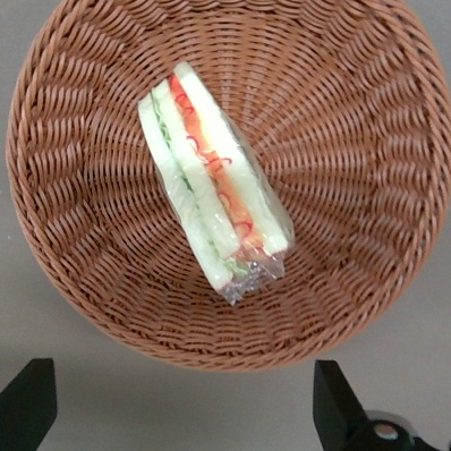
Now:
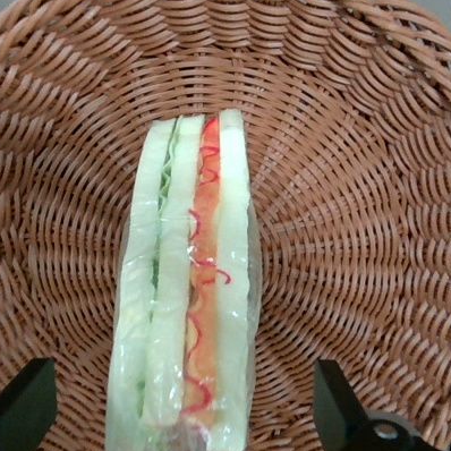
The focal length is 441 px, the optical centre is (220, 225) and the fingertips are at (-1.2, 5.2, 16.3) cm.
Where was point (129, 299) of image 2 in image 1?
[179, 204]
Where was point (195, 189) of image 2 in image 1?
[183, 123]
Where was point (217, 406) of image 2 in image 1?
[257, 226]
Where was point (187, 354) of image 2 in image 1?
[228, 213]
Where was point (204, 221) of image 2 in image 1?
[198, 137]
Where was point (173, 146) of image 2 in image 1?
[158, 108]
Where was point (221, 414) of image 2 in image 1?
[263, 230]
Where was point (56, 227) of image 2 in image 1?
[120, 209]
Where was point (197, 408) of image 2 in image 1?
[247, 234]
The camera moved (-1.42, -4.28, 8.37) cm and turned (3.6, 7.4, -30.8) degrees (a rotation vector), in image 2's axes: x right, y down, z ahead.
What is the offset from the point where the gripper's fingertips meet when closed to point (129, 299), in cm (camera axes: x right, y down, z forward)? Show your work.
In image 1: (179, 204)
Lens distortion: small
Corrected for the turn = (179, 204) rotated by (-3.6, -7.4, 30.8) degrees = (133, 197)
Shift in y = 197 − 299 = -102 px
Pixels from centre = 197 − 225 = -28 px
Depth = (focal length × move down − pixels from centre × move ahead) ÷ shift = (441 × (-4.28) − (-28) × 8.37) ÷ (-102) = (-1887.48 − (-234.36)) ÷ (-102) = -1653.12 ÷ (-102) = 16.2 cm
Right of the camera = (x − centre x) × depth ÷ focal length = (129 − 220) × 16.2 ÷ 441 = -3.3 cm
Down from the camera = (y − centre y) × depth ÷ focal length = (299 − 225) × 16.2 ÷ 441 = 2.7 cm
Offset = (right, down, depth) − fingertips = (-3.3, 2.7, 16.2) − (-1.2, 5.2, 16.3) = (-2.1, -2.5, -0.1) cm
Would closing now pinch that exact spot? no
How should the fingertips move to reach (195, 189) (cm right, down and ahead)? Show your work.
In image 1: (183, 123)
Lens distortion: small
Corrected for the turn = (183, 123) rotated by (-3.6, -7.4, 30.8) degrees = (179, 130)
Shift in y = 130 − 189 = -59 px
Pixels from centre = 130 − 225 = -95 px
Depth = (focal length × move down − pixels from centre × move ahead) ÷ shift = (441 × (-4.28) − (-95) × 8.37) ÷ (-59) = (-1887.48 − (-795.15)) ÷ (-59) = -1092.33 ÷ (-59) = 18.5 cm
Right of the camera = (x − centre x) × depth ÷ focal length = (195 − 220) × 18.5 ÷ 441 = -1.0 cm
Down from the camera = (y − centre y) × depth ÷ focal length = (189 − 225) × 18.5 ÷ 441 = -1.5 cm
Offset = (right, down, depth) − fingertips = (-1.0, -1.5, 18.5) − (-1.2, 5.2, 16.3) = (0.2, -6.7, 2.2) cm
Would closing now pinch that exact spot? no
